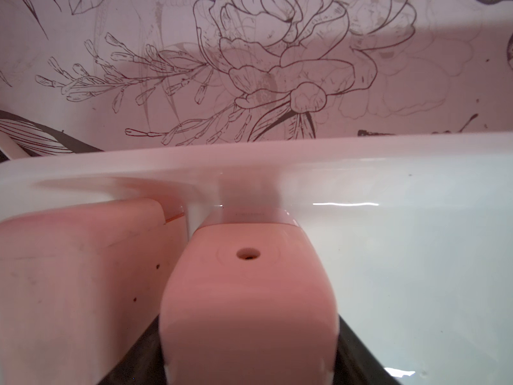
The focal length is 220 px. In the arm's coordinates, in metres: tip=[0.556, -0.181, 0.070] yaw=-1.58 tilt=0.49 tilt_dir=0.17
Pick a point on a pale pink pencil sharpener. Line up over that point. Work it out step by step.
Pale pink pencil sharpener: pixel (250, 320)
Spot straight below the gripper: (250, 310)
Error right in the picture: about 0.004 m
Error up in the picture: about 0.017 m (measured parallel to the ground, though from here the point appears below the landing spot)
Picture right, in the arm's axes = (cos(yaw), sin(yaw)) = (cos(-1.58), sin(-1.58)) = (-0.009, -1.000)
Picture up, in the arm's axes = (-sin(yaw), cos(yaw)) = (1.000, -0.009)
Move = error right * picture right + error up * picture up = 0.004 * (-0.009, -1.000) + 0.017 * (1.000, -0.009) = (0.017, -0.004) m
New position = tip + move = (0.556, -0.181) + (0.017, -0.004) = (0.573, -0.185) m
Distance to move = sqrt(0.017^2 + (-0.004)^2) = 0.017 m
Already lined up (within 0.02 m)? 0.017 < 0.02, so yes
